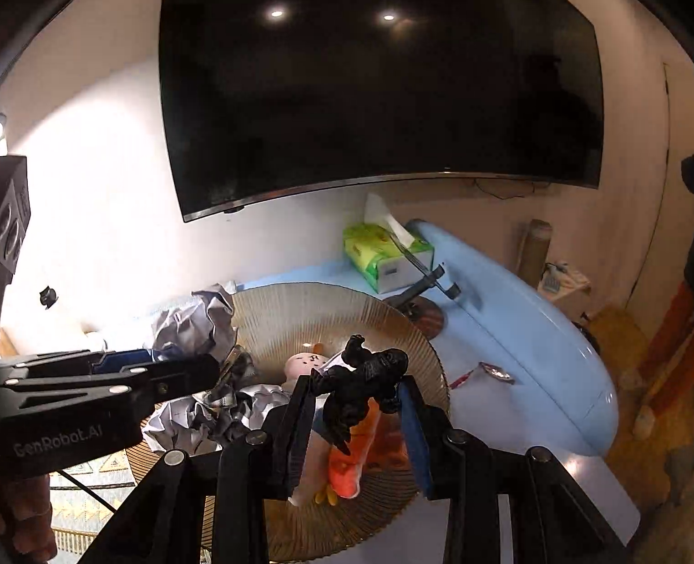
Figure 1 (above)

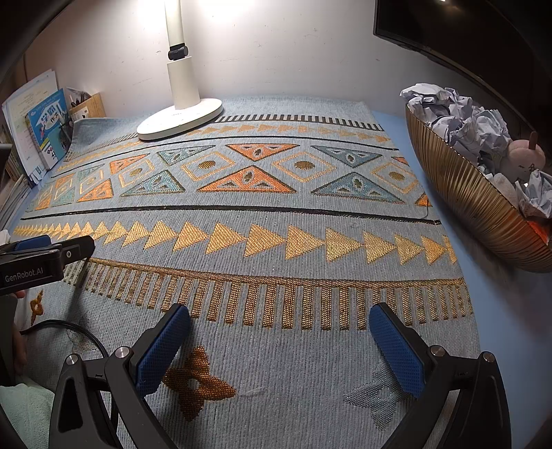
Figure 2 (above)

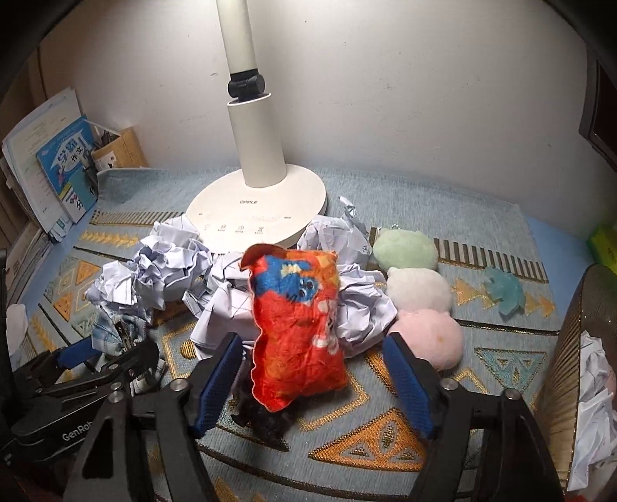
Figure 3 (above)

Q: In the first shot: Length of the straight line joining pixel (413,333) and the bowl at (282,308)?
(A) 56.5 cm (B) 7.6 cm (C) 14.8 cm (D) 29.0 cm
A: (C) 14.8 cm
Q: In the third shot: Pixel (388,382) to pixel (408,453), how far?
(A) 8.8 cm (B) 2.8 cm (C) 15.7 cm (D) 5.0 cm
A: (D) 5.0 cm
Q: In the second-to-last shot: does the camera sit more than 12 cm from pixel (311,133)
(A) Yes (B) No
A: (A) Yes
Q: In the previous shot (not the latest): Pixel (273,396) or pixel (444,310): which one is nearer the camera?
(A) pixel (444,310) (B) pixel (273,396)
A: (B) pixel (273,396)
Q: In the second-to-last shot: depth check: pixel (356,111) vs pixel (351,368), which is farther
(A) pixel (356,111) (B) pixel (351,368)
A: (A) pixel (356,111)
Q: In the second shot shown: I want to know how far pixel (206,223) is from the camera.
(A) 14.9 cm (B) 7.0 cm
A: (A) 14.9 cm
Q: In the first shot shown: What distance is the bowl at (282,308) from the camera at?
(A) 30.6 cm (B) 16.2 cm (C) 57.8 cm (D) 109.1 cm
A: (A) 30.6 cm
